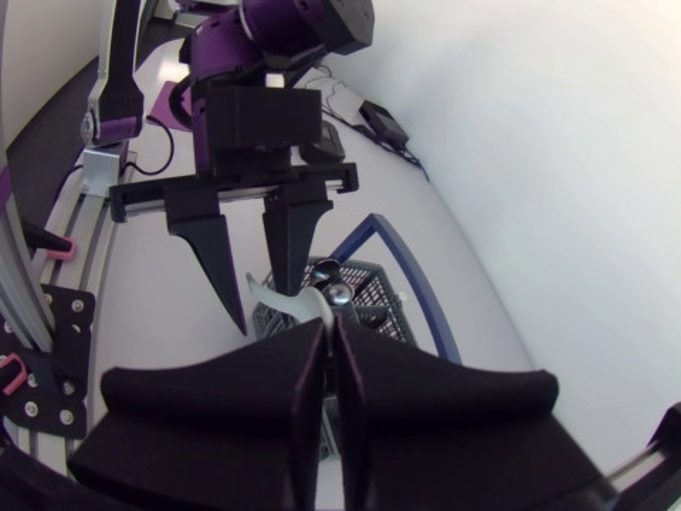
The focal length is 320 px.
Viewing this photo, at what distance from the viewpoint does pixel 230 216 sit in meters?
0.52

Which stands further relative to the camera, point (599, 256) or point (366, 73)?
point (366, 73)

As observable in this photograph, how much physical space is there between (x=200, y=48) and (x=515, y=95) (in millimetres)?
982

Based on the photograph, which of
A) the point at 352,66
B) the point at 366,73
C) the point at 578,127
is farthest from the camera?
the point at 352,66

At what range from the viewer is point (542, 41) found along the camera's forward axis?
0.70m

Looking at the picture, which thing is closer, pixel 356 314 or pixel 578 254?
pixel 356 314

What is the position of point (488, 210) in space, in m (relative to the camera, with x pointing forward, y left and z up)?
(0.884, -0.442, 0.129)

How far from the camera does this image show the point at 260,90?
11.9 centimetres

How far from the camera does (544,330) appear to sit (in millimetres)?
693

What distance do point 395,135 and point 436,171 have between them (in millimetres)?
198

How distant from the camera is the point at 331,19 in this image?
12.6 cm

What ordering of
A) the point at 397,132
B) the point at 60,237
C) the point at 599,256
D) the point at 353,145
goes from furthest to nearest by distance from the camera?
1. the point at 397,132
2. the point at 353,145
3. the point at 599,256
4. the point at 60,237

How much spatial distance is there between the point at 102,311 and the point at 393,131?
106.1 centimetres

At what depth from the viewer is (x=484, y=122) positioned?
911 millimetres

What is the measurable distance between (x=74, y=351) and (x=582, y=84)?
115.5 cm

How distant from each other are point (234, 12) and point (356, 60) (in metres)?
1.79

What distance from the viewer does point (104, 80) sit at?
0.27 metres

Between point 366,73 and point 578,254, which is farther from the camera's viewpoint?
point 366,73

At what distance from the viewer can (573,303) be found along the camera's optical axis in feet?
2.08

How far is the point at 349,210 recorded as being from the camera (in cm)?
70.9

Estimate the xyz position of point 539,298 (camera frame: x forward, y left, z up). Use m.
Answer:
(0.718, -0.516, -0.118)

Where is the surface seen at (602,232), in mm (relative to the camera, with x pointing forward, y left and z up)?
(586, -629, 46)

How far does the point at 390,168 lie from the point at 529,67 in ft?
1.91
